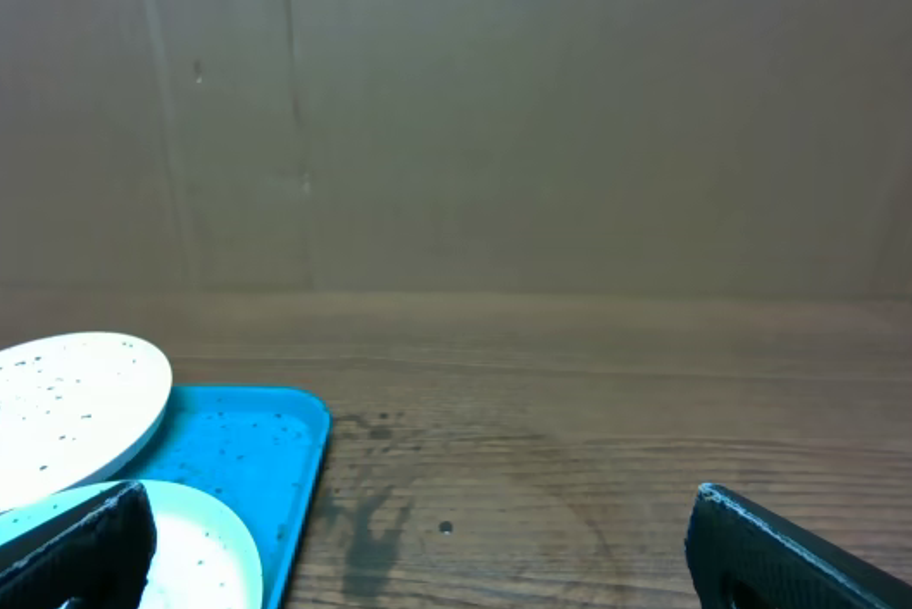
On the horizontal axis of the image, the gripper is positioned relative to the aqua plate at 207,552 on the right.
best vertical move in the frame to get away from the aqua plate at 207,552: up
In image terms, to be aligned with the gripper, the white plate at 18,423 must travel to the right.
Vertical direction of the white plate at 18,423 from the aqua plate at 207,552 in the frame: up
